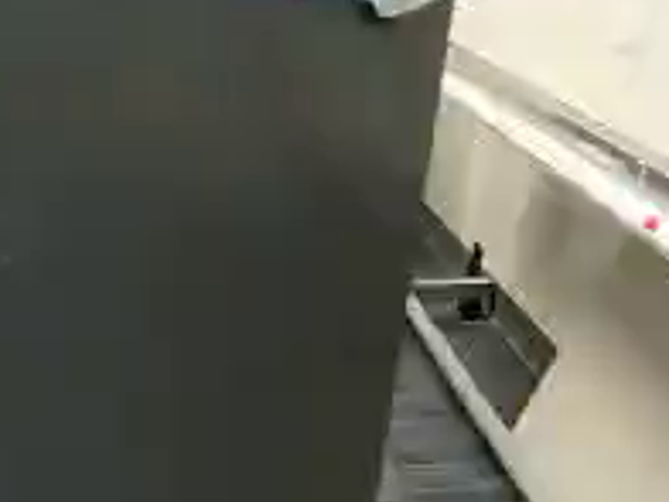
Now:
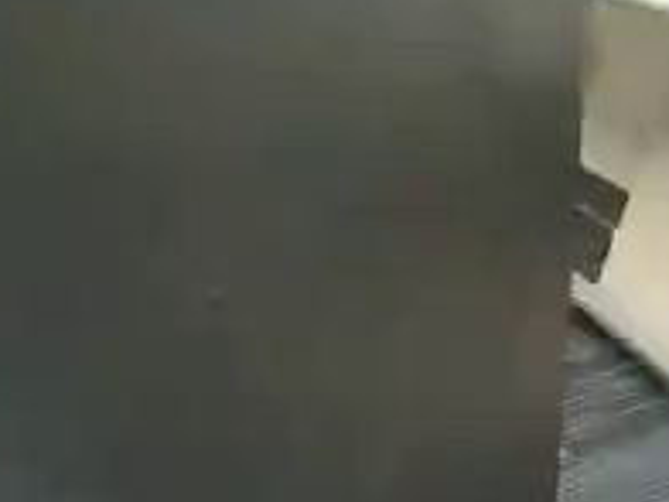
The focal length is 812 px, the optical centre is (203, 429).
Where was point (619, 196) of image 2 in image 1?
[549, 350]
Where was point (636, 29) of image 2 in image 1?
[595, 214]
